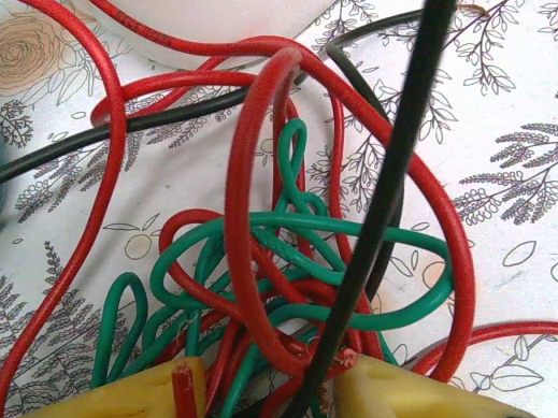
**How long would a straight line from the point at (357, 162) to the point at (1, 383) be?
A: 12cm
B: 23cm
C: 46cm**
A: 12cm

**between the point at (86, 110) and the point at (226, 390) which is further from camera
A: the point at (86, 110)
B: the point at (226, 390)**
A: the point at (86, 110)

**How far into the scene is the point at (405, 219), counting from the camera?
A: 19cm
B: 12cm**
B: 12cm

**Distance of the point at (357, 162) from the lens?
A: 5cm
B: 8cm
C: 13cm**
C: 13cm

**Is the point at (1, 383) nearer the camera than the point at (346, 133), or is it the reverse?
A: the point at (346, 133)
B: the point at (1, 383)**
B: the point at (1, 383)

**From where this photo was taken, how far away is the point at (204, 162)?
A: 14cm
B: 7cm
C: 25cm
D: 4cm**
A: 14cm

